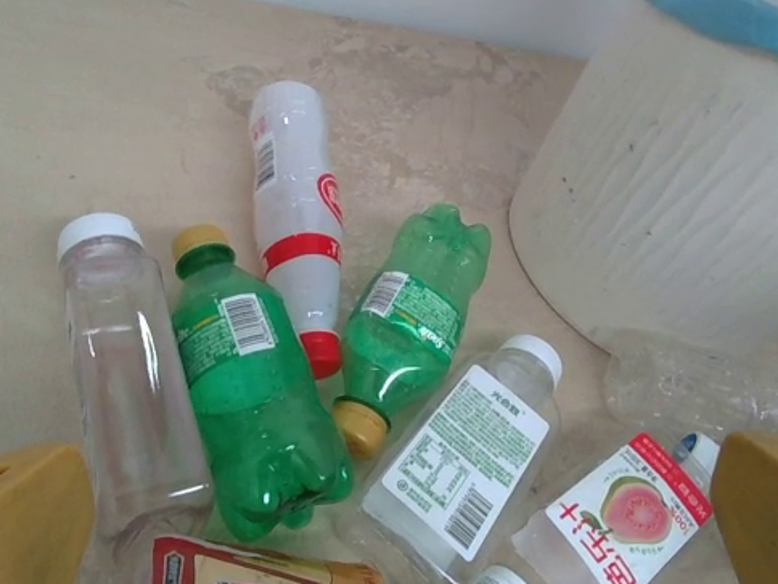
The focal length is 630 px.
the guava-label bottle at pixel (614, 523) relative offset (hand frame):
right 10.7 centimetres / down 18.5 centimetres / forward 14.2 centimetres
L/R offset from the fingertips to the white red-capped bottle at pixel (293, 208):
left 6.0 centimetres
forward distance from the gripper tips along the tool axis to the white red-capped bottle at pixel (293, 208):
27.1 centimetres
